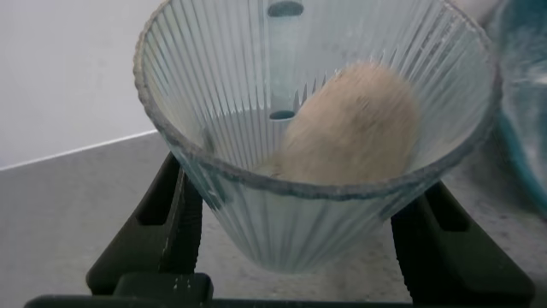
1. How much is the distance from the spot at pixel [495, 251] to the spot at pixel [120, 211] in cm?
~41.8 cm
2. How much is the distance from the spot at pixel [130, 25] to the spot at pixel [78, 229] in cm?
~30.7 cm
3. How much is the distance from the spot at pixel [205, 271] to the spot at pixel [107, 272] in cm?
~24.6 cm
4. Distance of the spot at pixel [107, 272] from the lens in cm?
~6.5 cm
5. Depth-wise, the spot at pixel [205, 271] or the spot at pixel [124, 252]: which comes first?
The spot at pixel [124, 252]
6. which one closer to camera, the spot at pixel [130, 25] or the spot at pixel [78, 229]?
The spot at pixel [130, 25]
